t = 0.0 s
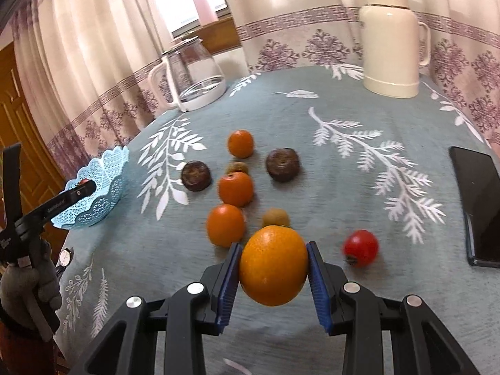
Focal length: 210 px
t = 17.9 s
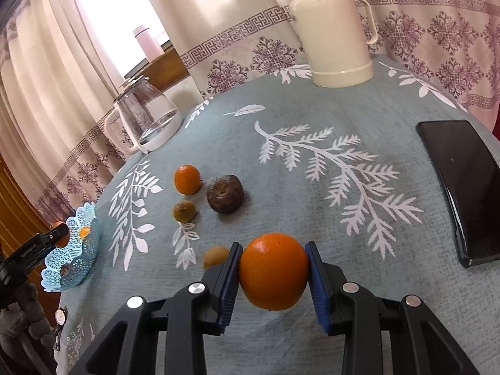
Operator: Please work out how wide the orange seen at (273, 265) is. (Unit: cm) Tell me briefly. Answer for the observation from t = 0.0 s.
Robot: 3.4 centimetres or so.
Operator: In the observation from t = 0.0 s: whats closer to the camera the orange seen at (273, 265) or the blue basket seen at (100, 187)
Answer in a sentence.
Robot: The orange is closer.
